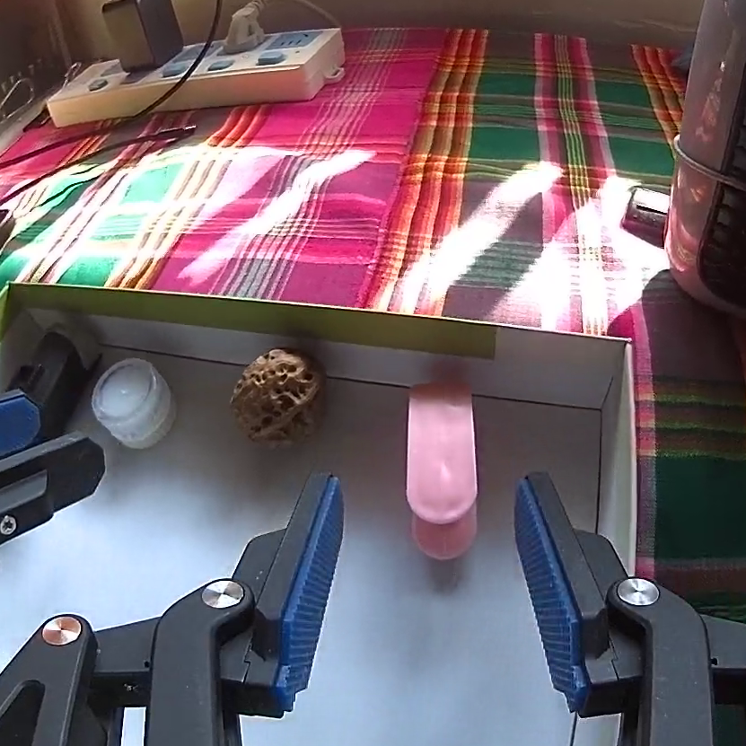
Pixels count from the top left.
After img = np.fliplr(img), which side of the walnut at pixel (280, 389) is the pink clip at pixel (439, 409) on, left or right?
left
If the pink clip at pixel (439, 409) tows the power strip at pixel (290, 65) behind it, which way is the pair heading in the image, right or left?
right
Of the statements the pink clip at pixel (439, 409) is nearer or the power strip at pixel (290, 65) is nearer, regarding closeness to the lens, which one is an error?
the power strip is nearer
